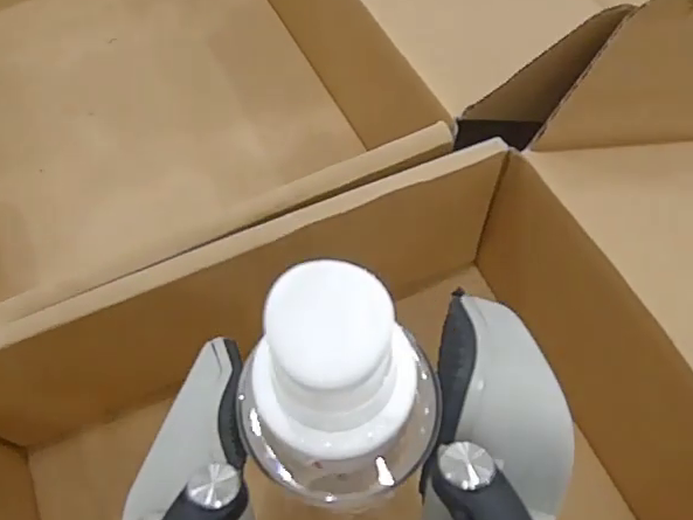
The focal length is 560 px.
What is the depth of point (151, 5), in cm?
33.2
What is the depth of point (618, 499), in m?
0.211
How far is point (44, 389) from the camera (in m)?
0.196
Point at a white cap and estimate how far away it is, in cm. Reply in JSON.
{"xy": [334, 364], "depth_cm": 8.2}
